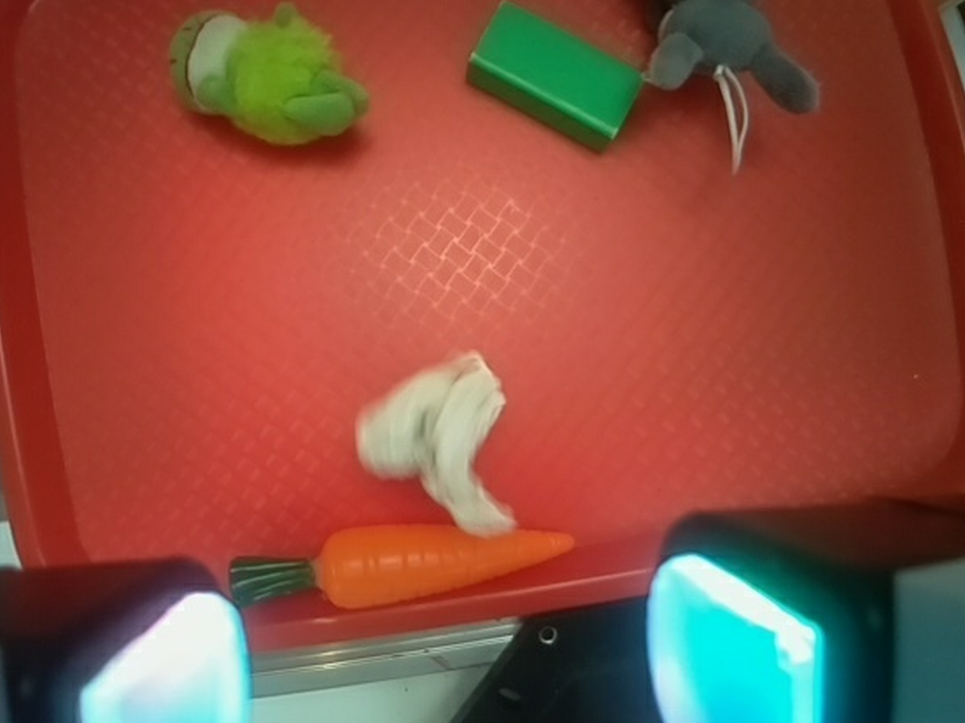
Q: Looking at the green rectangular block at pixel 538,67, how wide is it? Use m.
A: About 0.031 metres
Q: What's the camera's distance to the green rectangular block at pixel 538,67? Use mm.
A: About 203 millimetres
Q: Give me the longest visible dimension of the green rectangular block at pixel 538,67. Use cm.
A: About 5.9 centimetres
